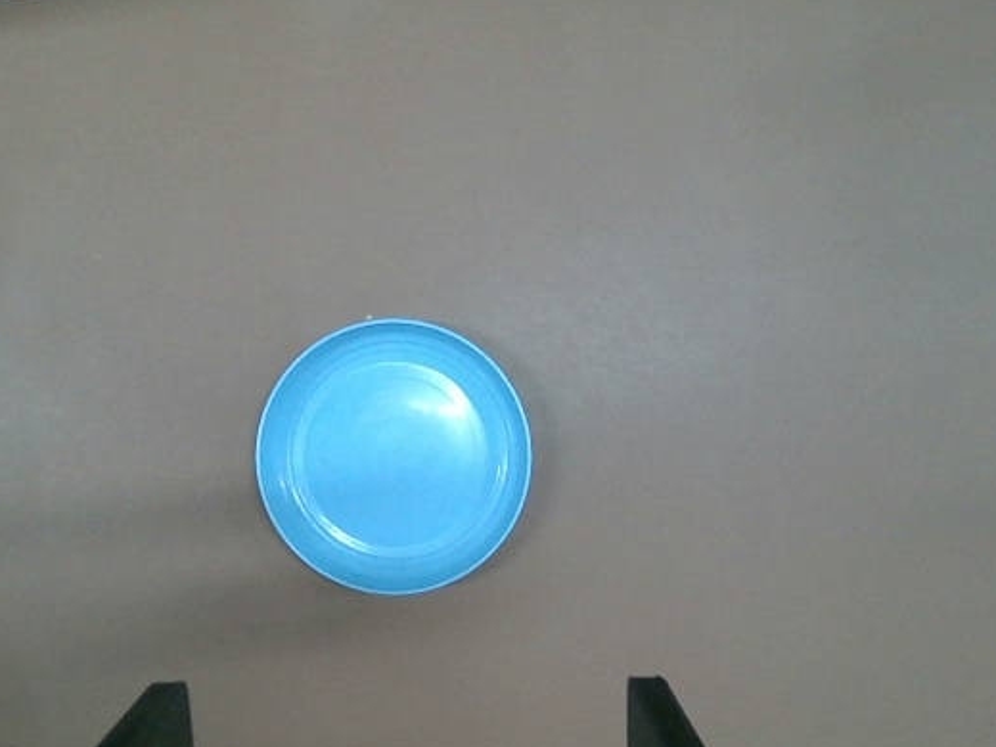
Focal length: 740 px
> How far to the side of the end effector does the plate seen at <391, 430> lie in cm? Answer in JSON. Count right as positive.
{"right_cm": -3.5}
> What forward advance puts the fingertips level with the plate seen at <391, 430> in cm? Answer in JSON.
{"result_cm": 38.6}
> Please tell me how far I should go up or down in the gripper's frame to center on the plate seen at <391, 430>. I need it in cm. Answer in JSON. Use signs: + is up.
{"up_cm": 1.0}
